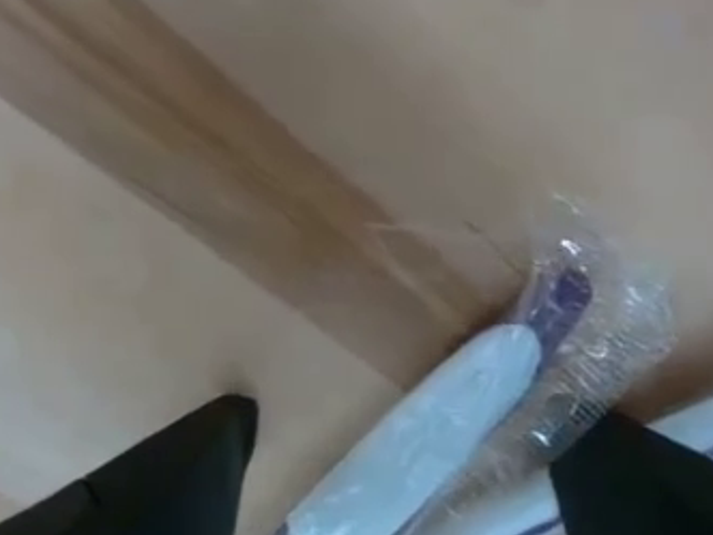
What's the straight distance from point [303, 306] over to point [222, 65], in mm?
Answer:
approx 33 mm
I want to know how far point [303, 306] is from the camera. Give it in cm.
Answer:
Looks like 9.5 cm.
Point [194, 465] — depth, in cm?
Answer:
Point [194, 465] sits about 7.9 cm away.
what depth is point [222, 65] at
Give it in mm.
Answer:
81 mm from the camera.
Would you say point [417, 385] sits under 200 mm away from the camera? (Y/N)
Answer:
Y
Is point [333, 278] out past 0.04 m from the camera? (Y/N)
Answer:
Y
